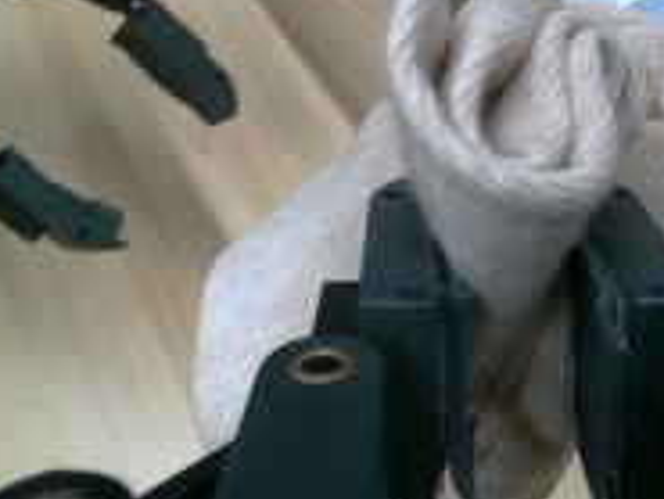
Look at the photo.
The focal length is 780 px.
Question: Give me the range from the camera to the sock @ (x=515, y=59).
A) 331 millimetres B) 77 millimetres C) 160 millimetres D) 37 millimetres
Answer: B

Question: Give me the range from the camera to the spot at (x=131, y=271).
A) 283 millimetres B) 415 millimetres
Answer: A

Question: Give me the range from the camera to the spot at (x=597, y=227).
A) 84 millimetres B) 41 millimetres
Answer: A

Question: Give me the range from the camera to the spot at (x=576, y=123).
A) 74 millimetres B) 235 millimetres C) 418 millimetres D) 132 millimetres
Answer: A

Question: Give me the range from the camera to the spot at (x=321, y=52).
A) 160 millimetres B) 84 millimetres C) 305 millimetres
Answer: C

